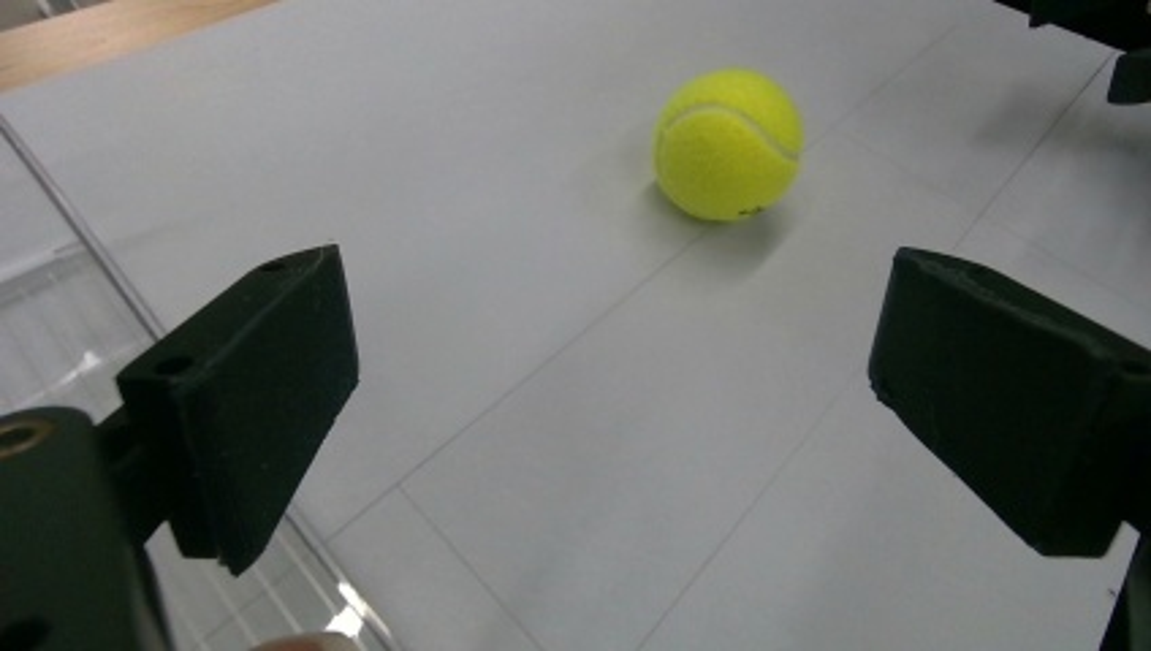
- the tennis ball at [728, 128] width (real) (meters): 0.062
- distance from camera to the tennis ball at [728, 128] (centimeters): 23.9
